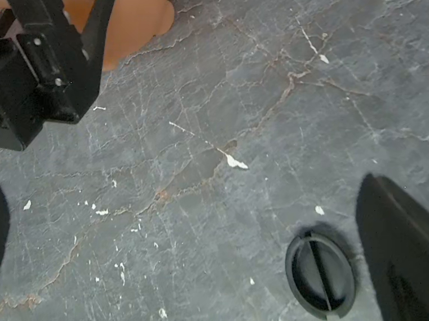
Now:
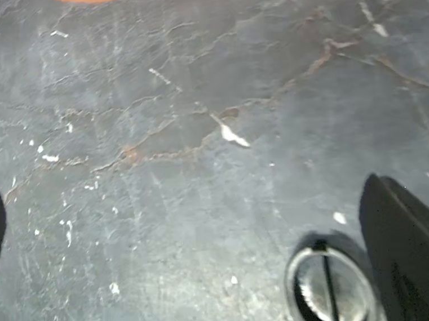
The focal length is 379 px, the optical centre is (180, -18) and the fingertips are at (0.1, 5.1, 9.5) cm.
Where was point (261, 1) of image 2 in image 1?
[241, 53]
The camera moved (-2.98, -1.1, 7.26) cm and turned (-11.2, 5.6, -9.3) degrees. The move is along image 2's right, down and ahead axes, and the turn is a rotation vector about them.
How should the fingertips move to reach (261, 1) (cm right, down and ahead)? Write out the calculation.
In image 1: (241, 53)
Lens distortion: small
Corrected for the turn = (241, 53) rotated by (11.2, -5.6, 9.3) degrees = (197, -16)
Parallax in x = 197 − 261 = -64 px
Pixels from centre = 197 − 180 = 17 px
Depth = (focal length × move right − pixels from centre × move ahead) / parallax = (379 × (-2.98) − 17 × 7.26) / (-64) = (-1129.42 − 123.42) / (-64) = -1252.84 / (-64) = 19.6 cm
Right of the camera = (x − centre x) × depth / focal length = (261 − 180) × 19.6 / 379 = 4.2 cm
Down from the camera = (y − centre y) × depth / focal length = (1 − (-18)) × 19.6 / 379 = 1.0 cm
Offset = (right, down, depth) − fingertips = (4.2, 1.0, 19.6) − (0.1, 5.1, 9.5) = (4.1, -4.1, 10.1) cm
Between the fingers? no
